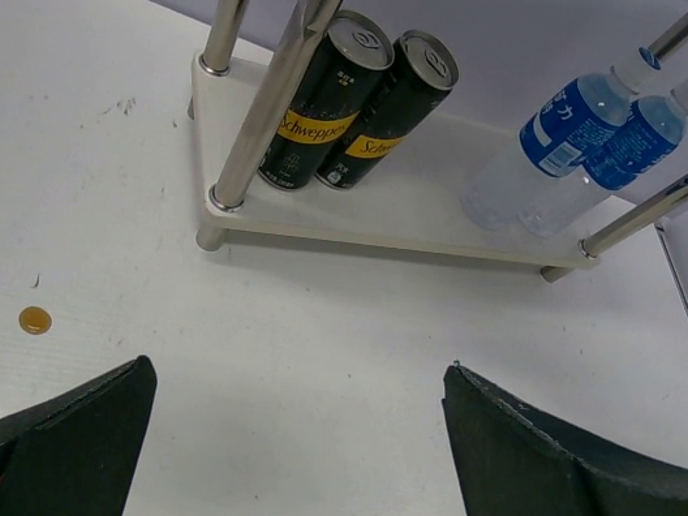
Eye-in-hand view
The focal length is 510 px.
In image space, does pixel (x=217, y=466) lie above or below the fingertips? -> In the 2D image, pixel (x=217, y=466) is below the fingertips.
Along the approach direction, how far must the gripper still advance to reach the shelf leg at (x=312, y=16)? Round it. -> The shelf leg at (x=312, y=16): 22 cm.
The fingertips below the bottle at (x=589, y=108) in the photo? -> Yes.
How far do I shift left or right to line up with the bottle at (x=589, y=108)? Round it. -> Maybe 23 cm to the right.
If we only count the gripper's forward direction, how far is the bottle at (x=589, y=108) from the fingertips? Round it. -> Approximately 33 cm.
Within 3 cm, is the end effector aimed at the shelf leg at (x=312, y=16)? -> yes
